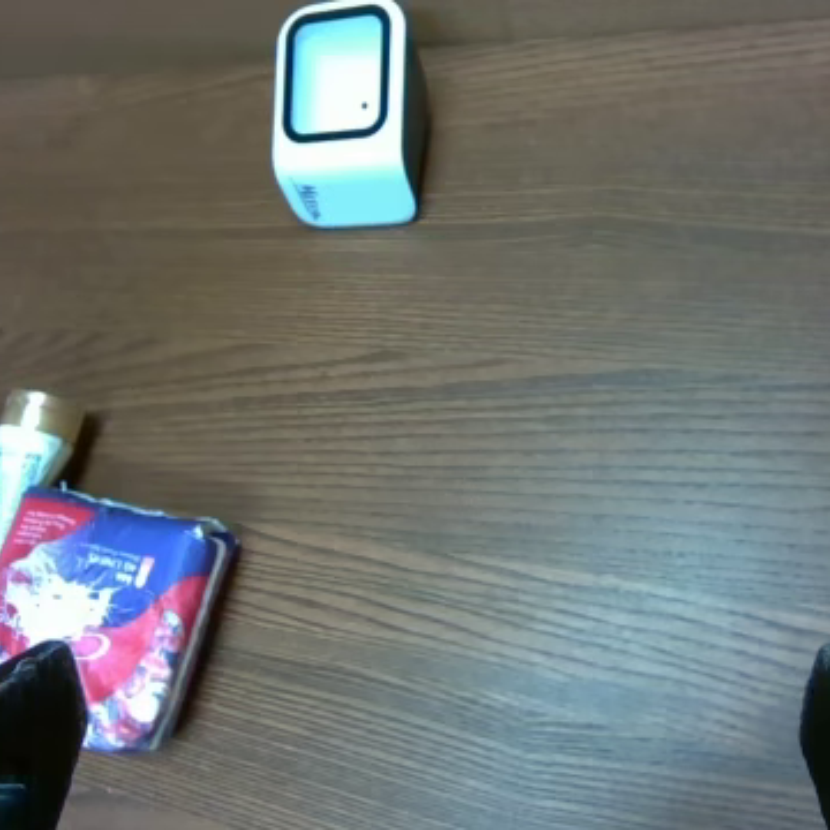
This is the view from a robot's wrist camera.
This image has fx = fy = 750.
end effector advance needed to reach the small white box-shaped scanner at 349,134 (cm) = 42.1
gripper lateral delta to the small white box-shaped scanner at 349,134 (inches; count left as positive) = 2.3
